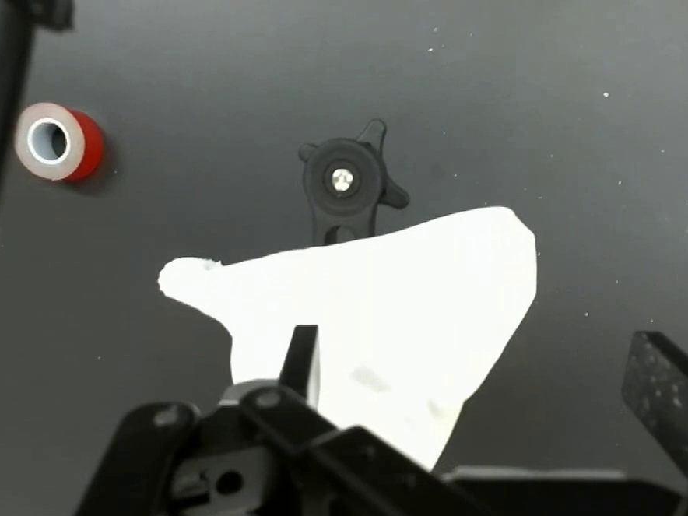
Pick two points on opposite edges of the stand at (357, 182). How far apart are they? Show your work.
True span ≈ 6.1 cm
Edge pixels: (307, 199), (388, 172)
Apparent span = √((388 − 307)² + (199 − 172)²) = 85 px
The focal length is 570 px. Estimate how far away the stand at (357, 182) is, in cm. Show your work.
Distance from the camera = focal length × true span ÷ apparent span = 570 × 6.1 ÷ 85 = 40.9 cm
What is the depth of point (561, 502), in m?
0.090
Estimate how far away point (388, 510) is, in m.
0.079
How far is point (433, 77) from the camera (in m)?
0.392
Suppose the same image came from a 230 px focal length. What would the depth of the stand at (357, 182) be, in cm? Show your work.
Distance from the camera = focal length × true span ÷ apparent span = 230 × 6.1 ÷ 85 = 16.5 cm
